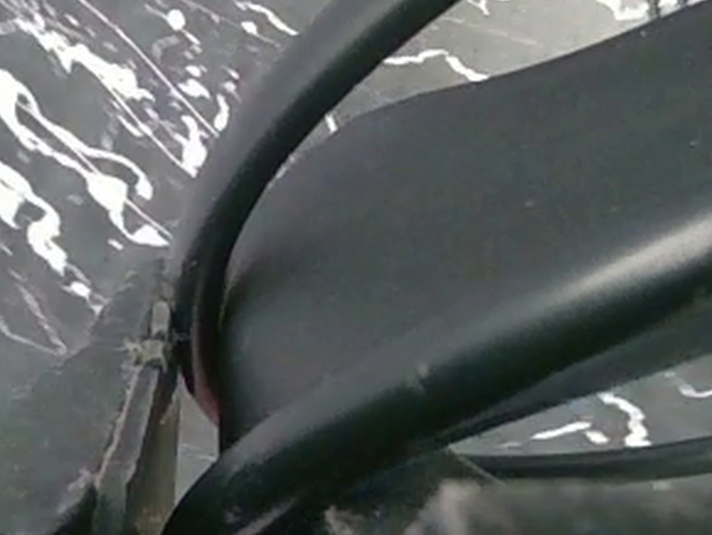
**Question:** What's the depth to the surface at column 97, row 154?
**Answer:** 45.2 cm

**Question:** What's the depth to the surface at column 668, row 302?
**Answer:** 6.7 cm

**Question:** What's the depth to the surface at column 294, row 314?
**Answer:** 9.5 cm

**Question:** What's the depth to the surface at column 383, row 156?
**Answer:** 10.4 cm

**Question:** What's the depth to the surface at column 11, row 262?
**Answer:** 48.1 cm

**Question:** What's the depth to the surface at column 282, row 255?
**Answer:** 10.4 cm

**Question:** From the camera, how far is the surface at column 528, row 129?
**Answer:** 9.3 cm

